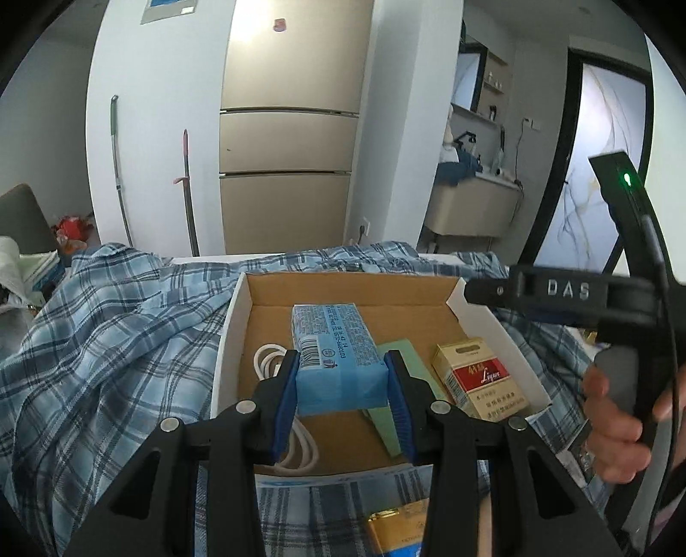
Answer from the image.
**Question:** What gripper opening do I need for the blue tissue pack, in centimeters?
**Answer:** 3.5 cm

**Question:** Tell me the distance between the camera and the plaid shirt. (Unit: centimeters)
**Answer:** 20.1 cm

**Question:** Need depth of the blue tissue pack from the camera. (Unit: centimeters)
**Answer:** 10.6 cm

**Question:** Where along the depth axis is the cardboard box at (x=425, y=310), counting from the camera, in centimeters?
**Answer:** 29.3 cm

